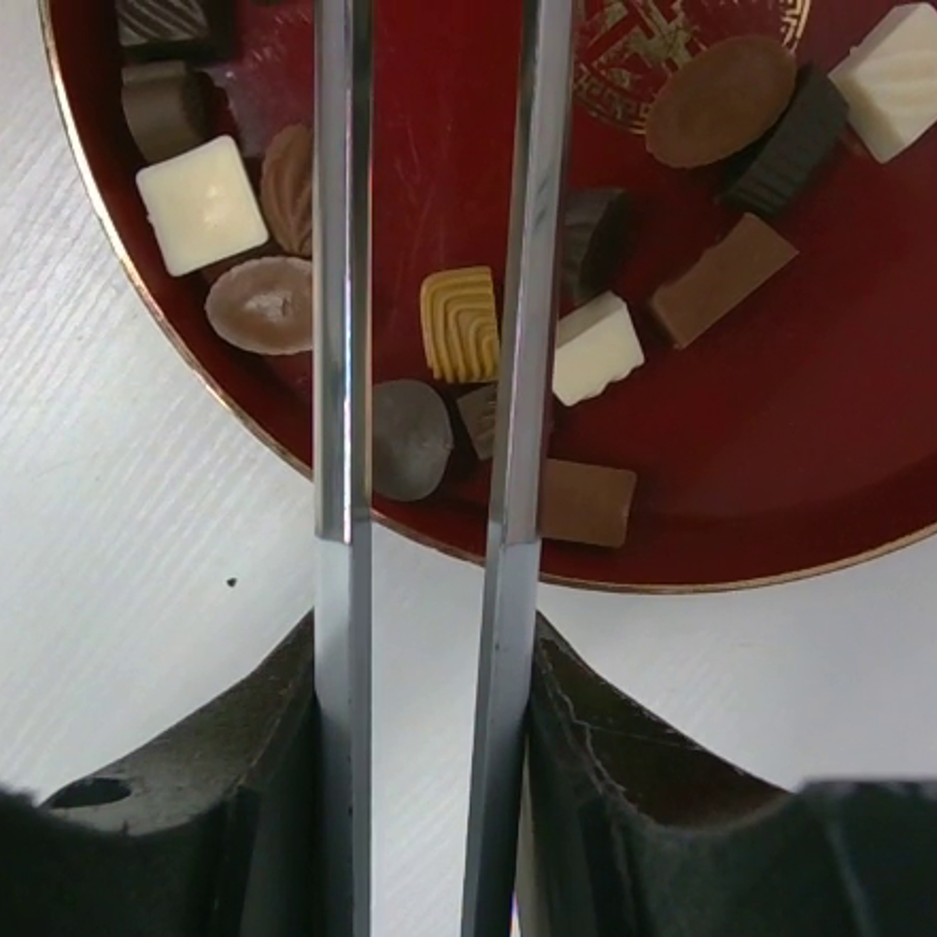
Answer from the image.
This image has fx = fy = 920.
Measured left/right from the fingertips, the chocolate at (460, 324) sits 0.008 meters right.
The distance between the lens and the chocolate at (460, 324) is 0.225 meters.
